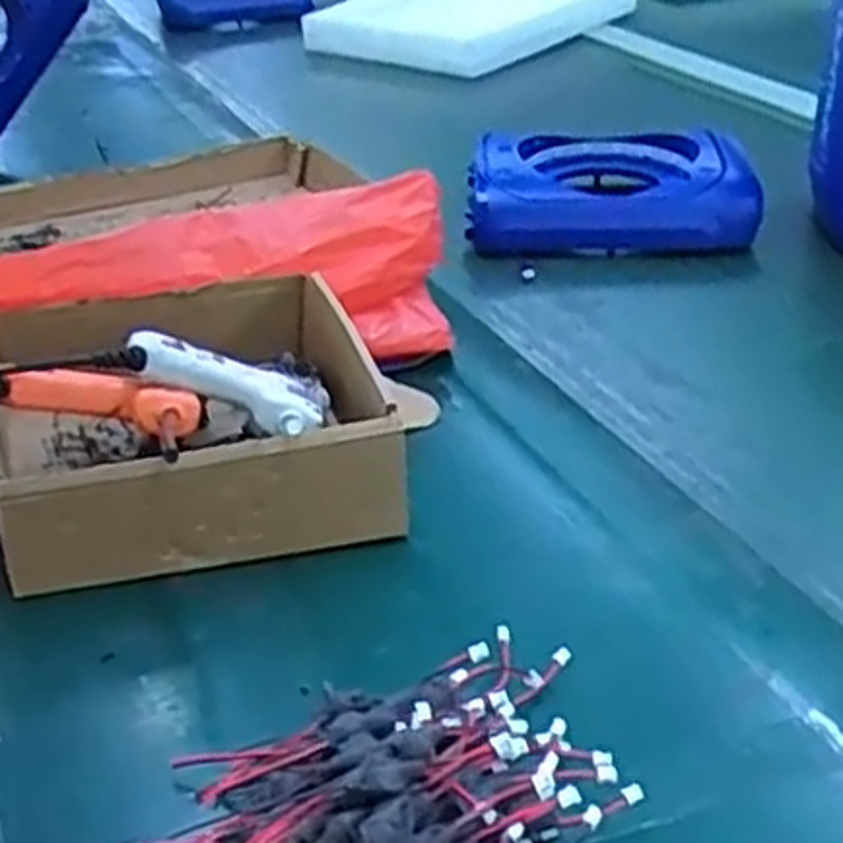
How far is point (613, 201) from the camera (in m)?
0.95
